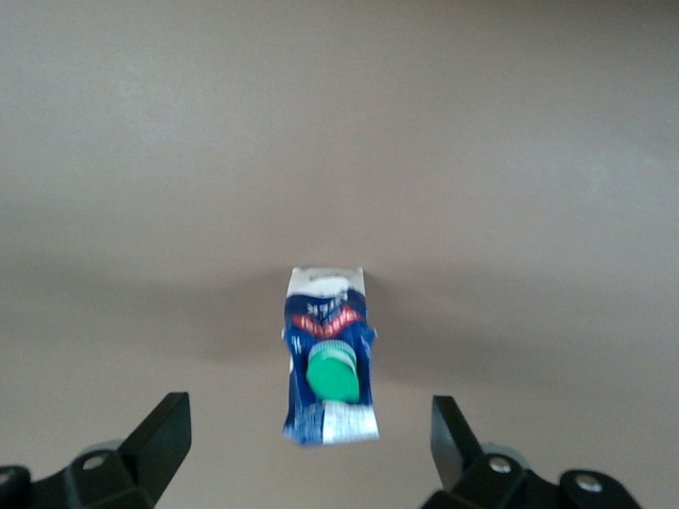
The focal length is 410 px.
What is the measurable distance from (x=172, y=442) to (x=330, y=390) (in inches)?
5.15

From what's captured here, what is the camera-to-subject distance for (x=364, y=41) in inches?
15.76

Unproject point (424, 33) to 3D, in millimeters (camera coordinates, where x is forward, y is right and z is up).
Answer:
(400, 81, 219)

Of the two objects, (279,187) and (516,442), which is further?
(516,442)

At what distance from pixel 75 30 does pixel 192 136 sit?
0.15 meters

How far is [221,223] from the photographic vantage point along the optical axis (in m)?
0.43

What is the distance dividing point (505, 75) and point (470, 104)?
0.04m

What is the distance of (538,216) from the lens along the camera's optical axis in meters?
0.43

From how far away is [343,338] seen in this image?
26.7 centimetres

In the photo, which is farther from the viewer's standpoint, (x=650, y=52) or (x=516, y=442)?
(x=516, y=442)

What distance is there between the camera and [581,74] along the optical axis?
41.0cm

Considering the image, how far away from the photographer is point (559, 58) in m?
0.41

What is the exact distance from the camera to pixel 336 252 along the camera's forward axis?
0.44 m

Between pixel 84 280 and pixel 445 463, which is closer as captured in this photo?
pixel 445 463

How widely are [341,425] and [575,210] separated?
0.34m

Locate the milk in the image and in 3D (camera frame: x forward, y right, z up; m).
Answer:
(330,350), at (0.255, -0.007, -0.059)

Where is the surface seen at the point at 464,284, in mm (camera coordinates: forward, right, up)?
(447, 133, -31)

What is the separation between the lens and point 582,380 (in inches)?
18.50
